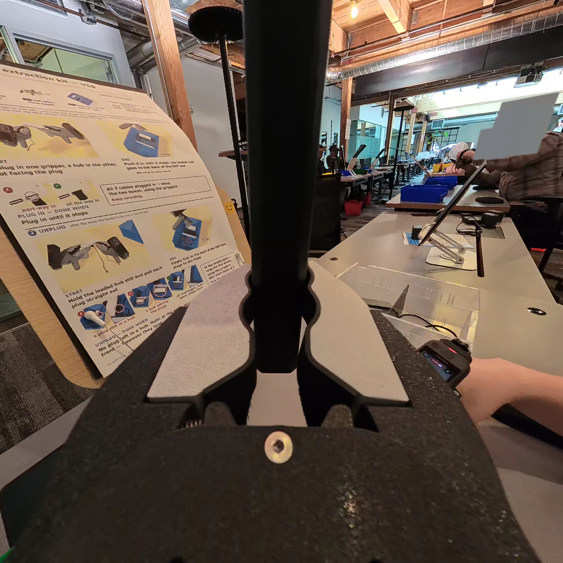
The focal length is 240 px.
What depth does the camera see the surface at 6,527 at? 27.8 cm
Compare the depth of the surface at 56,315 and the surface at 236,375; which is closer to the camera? The surface at 236,375
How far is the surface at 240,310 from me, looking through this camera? 9.2 cm
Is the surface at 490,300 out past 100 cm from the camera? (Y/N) N
